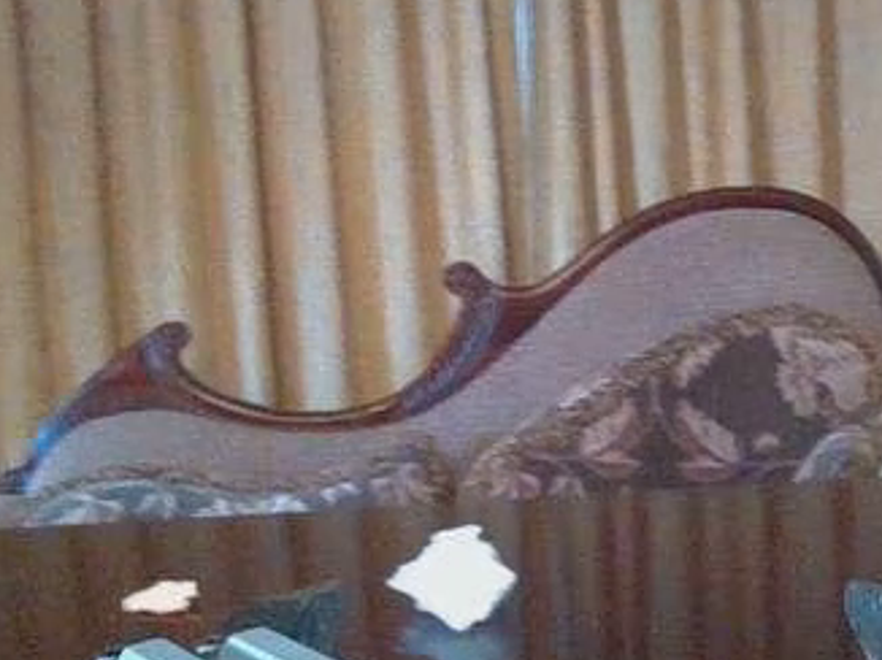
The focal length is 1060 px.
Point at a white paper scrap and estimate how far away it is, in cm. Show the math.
Location: (458, 580)
Edges: (425, 546), (492, 613)
Size in the image = √((492 − 425)² + (613 − 546)²) = 95 px
Actual size ≈ 5.1 cm
Distance from the camera = focal length × actual size ÷ size in the image = 1060 × 5.1 ÷ 95 = 56.9 cm
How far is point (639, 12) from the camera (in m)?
2.457
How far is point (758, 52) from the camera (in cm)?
247.8
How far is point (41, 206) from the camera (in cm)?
245.6
